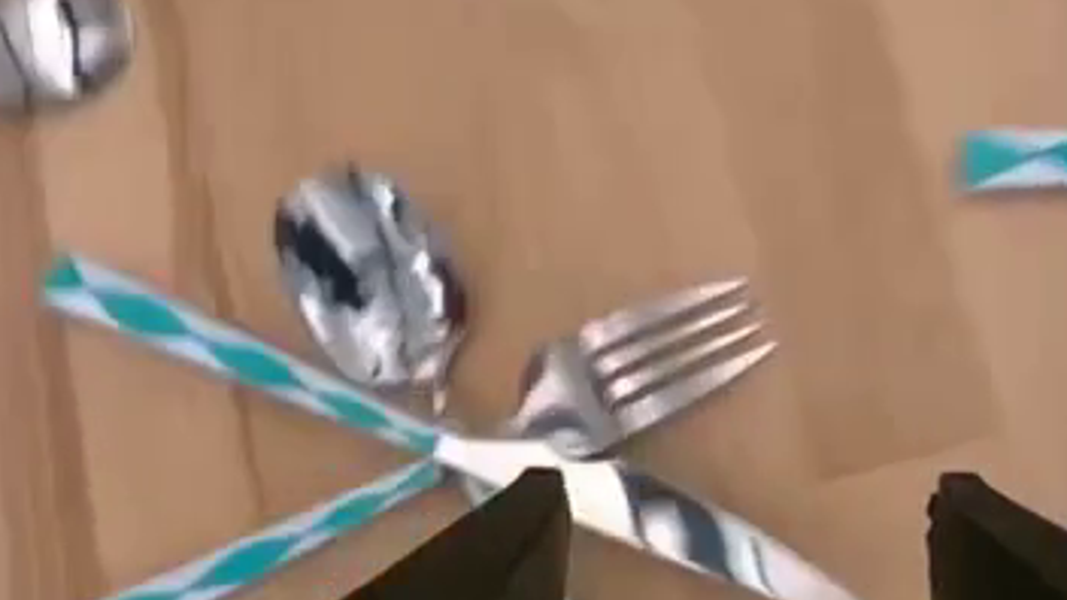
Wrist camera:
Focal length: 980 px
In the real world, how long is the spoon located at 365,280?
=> close to 6.6 cm
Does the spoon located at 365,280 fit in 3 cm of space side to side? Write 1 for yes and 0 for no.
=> 0
